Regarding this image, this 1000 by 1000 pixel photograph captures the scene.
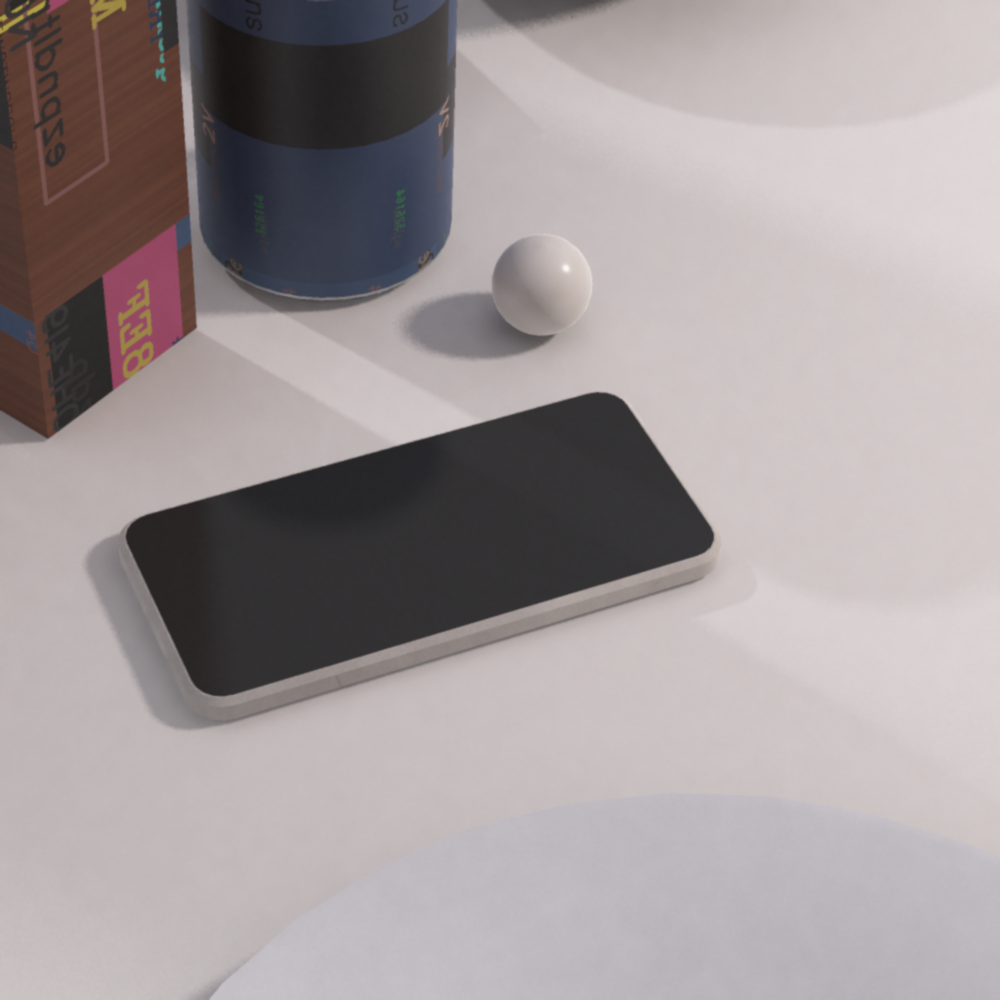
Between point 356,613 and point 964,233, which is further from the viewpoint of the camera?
point 964,233

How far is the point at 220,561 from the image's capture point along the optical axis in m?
0.68

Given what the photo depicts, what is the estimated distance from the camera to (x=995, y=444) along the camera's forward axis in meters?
0.73

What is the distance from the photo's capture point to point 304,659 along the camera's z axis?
0.65 m

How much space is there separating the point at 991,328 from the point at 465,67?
0.638ft

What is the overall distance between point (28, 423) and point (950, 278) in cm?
27.0

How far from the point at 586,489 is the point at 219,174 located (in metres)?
0.14

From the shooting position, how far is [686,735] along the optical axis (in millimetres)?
651

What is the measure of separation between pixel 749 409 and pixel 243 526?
0.484 feet

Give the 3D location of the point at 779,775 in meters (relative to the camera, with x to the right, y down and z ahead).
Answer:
(0.068, 0.067, 0.642)

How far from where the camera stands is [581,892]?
0.60 m

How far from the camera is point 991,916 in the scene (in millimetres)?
594

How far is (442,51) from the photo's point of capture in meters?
0.72

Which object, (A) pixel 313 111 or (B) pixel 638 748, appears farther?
(A) pixel 313 111

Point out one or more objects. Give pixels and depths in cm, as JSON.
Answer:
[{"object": "ball", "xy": [541, 284], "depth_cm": 73.4}]

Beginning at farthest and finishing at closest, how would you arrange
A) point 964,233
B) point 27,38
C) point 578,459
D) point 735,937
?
1. point 964,233
2. point 578,459
3. point 27,38
4. point 735,937

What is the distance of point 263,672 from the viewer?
2.132 ft

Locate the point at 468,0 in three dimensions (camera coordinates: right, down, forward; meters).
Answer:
(-0.010, -0.164, 0.873)
